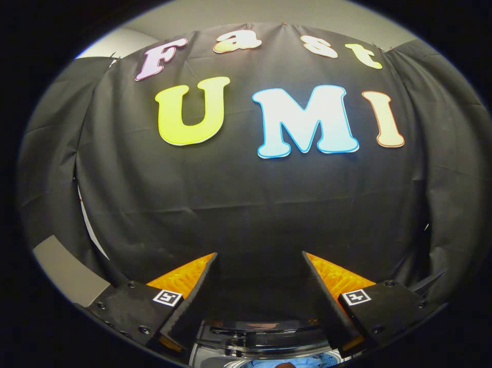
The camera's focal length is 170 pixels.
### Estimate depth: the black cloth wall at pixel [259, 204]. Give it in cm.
~58.1 cm.

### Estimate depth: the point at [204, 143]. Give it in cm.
~58.7 cm.

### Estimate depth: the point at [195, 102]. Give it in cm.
~57.7 cm.

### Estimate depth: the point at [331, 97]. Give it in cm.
~48.1 cm.

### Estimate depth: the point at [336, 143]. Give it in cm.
~49.9 cm.

